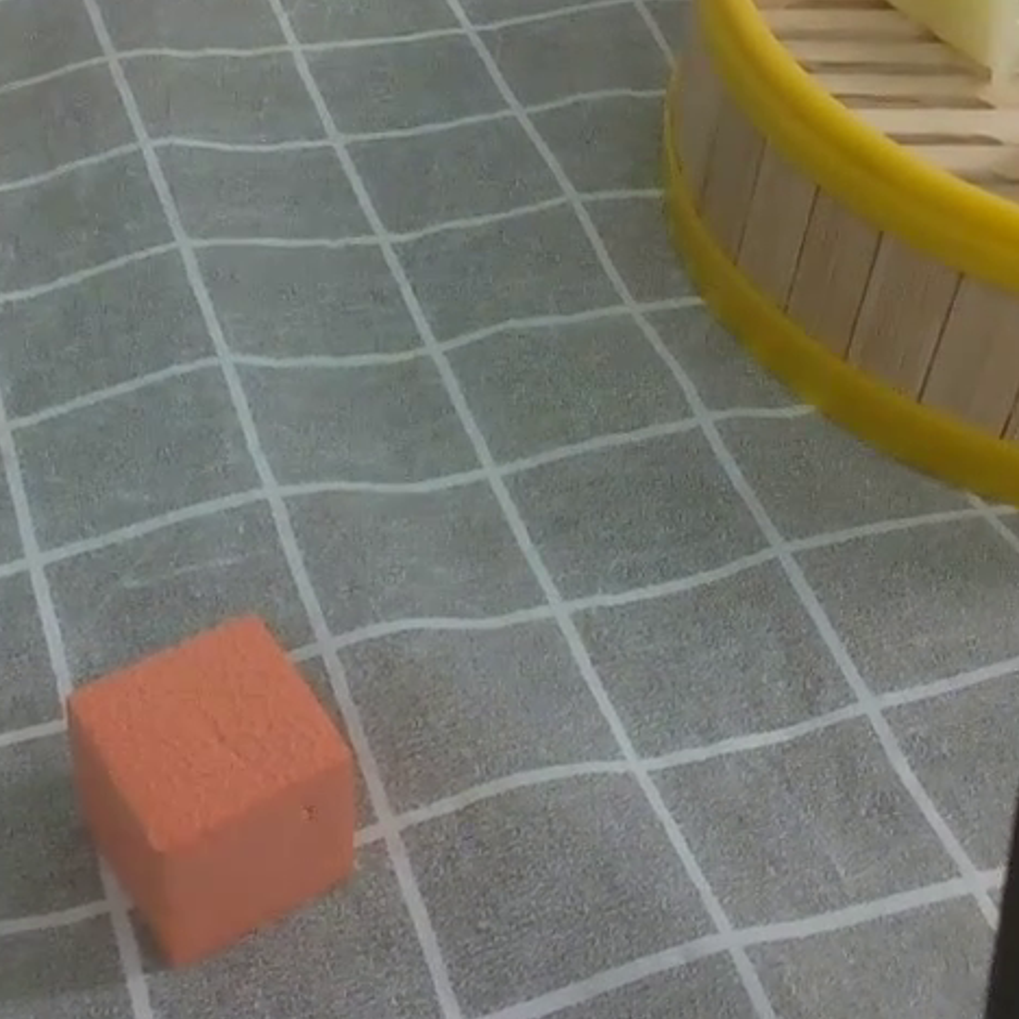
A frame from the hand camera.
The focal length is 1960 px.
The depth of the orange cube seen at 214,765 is 31 cm.
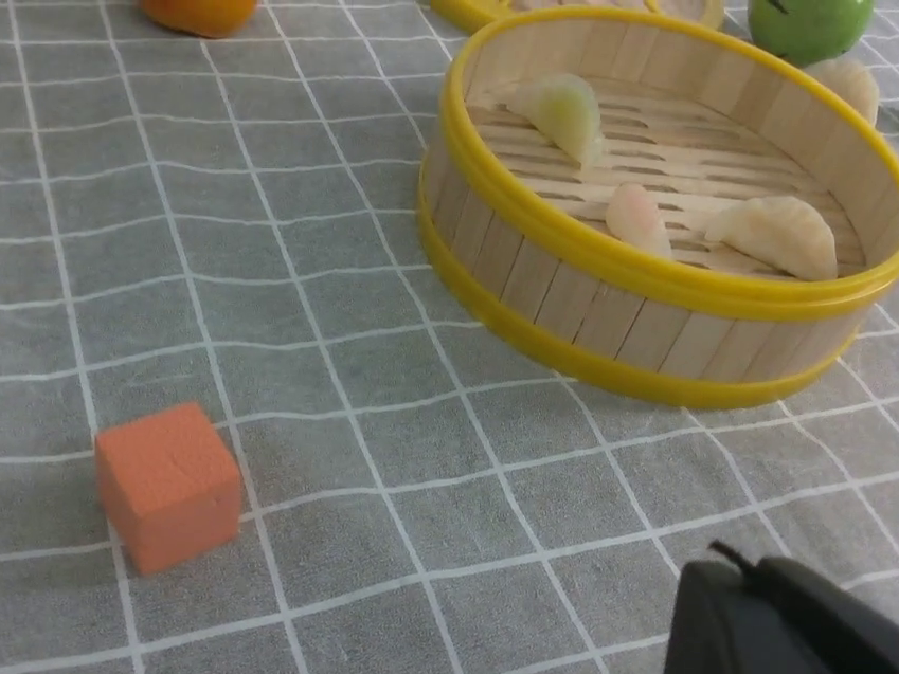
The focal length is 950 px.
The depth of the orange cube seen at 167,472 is 30 cm.
